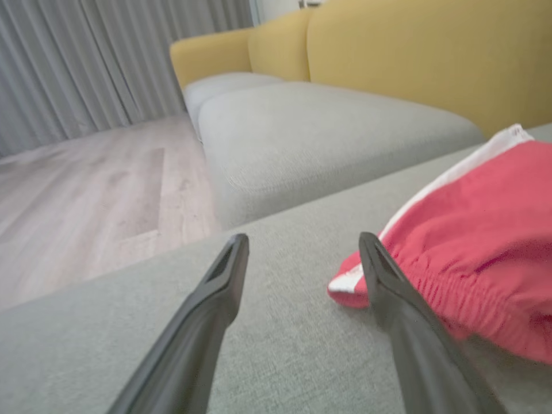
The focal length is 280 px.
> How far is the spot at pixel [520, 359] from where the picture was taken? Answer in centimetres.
12.1
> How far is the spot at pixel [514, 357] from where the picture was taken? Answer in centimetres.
12.2
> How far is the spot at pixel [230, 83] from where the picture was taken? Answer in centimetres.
172.8
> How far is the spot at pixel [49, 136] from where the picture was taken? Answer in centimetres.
301.2
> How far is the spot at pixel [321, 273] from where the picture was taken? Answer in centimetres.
20.4
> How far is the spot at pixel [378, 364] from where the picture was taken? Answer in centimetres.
13.6
